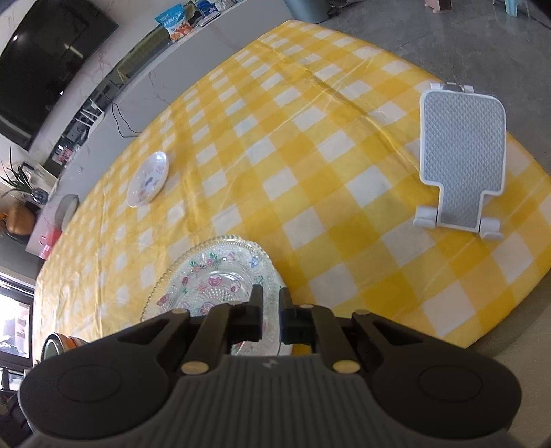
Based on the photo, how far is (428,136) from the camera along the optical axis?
0.140m

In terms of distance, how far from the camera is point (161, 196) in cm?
33.5

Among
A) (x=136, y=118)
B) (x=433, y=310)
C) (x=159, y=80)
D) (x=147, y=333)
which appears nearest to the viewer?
(x=147, y=333)

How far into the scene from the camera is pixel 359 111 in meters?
0.227

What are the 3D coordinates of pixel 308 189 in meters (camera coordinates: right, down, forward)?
(0.032, -0.037, 0.223)

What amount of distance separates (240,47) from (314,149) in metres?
1.529

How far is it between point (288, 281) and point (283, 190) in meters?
0.084

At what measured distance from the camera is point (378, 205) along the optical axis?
0.608 ft

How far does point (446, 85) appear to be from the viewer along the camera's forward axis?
0.163m

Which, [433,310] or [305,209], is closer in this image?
[433,310]

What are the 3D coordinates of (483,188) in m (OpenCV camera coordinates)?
(0.140, -0.029, 0.126)

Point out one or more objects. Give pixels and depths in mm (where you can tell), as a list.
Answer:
- glass plate (214, 276)
- small white printed dish (148, 179): 370 mm

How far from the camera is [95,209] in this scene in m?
0.471

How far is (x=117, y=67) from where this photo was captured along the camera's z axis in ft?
4.195

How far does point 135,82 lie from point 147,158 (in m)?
1.377

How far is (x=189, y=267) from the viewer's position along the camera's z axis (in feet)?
0.676

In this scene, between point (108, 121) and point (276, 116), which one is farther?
point (108, 121)

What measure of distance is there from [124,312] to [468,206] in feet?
1.241
